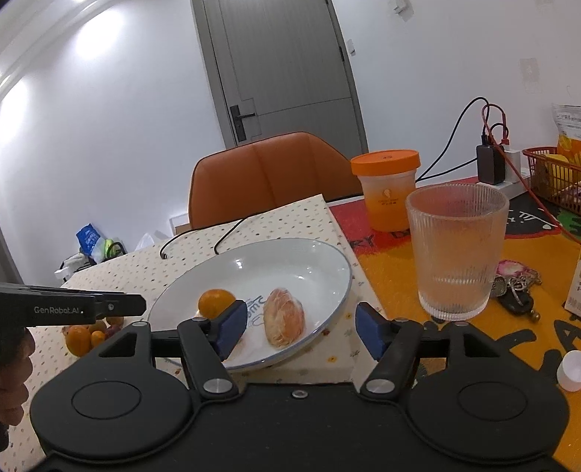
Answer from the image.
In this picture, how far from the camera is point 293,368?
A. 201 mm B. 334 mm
A.
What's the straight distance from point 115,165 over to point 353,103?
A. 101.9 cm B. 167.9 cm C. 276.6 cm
B.
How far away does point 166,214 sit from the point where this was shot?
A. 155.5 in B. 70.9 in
B.
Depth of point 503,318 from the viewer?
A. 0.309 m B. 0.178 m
B.
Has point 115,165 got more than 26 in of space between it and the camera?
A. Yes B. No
A.
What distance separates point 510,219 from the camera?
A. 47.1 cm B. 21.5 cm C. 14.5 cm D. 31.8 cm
D.
